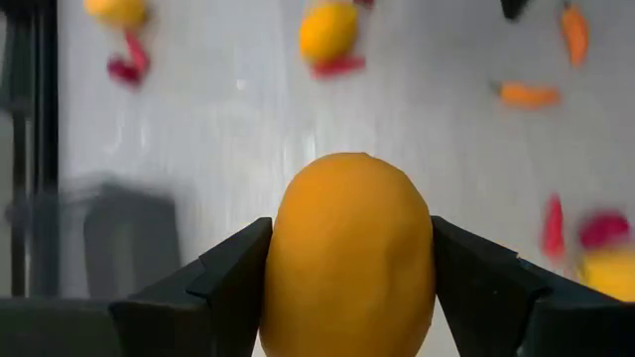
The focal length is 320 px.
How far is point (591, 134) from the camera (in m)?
0.30
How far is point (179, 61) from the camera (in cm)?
38.4
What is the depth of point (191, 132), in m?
0.37
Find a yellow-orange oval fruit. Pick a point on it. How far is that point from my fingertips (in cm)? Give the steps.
Where the fingertips would meet: at (349, 238), depth: about 11.0 cm
Yellow-orange oval fruit: at (349, 276), depth: about 7.7 cm
Ahead = object depth - fingertip depth = 7.7 - 11.0 = -3.3 cm
Right of the fingertips: about -0.3 cm
Down from the fingertips: about 0.4 cm
Distance = sqrt(ahead^2 + right^2 + down^2) = sqrt((-3.3)^2 + (-0.3)^2 + 0.4^2) = 3.3 cm
